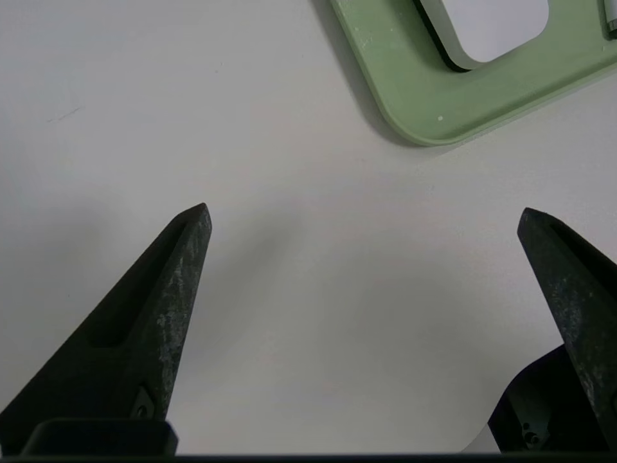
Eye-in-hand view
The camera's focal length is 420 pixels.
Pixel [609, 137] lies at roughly 10.0 inches from the camera.
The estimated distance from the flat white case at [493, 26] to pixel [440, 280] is 5.5 inches.
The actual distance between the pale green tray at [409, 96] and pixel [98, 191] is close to 6.8 inches.
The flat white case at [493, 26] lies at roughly 8.4 inches from the camera.
